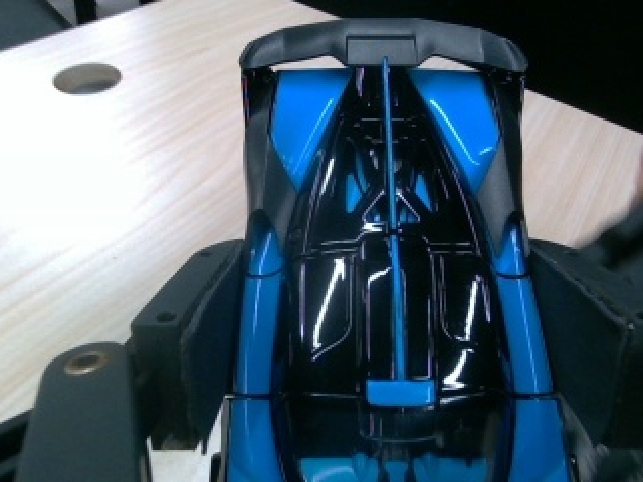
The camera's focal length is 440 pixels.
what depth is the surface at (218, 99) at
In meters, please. 0.352 meters
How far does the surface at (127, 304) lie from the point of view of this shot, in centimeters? 22.5 centimeters
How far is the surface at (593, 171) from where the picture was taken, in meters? 0.324 meters
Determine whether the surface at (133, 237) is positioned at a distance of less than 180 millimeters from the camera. no
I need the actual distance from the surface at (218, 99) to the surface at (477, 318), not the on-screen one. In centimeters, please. 31.8 centimeters
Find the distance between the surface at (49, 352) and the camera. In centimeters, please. 20.6 centimeters
